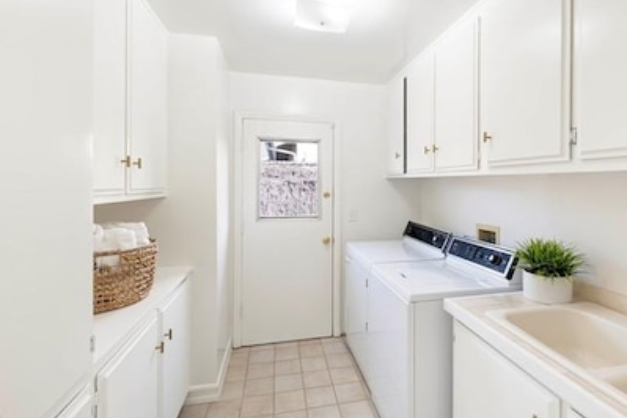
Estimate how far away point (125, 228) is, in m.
1.702
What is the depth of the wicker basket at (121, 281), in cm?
147.4
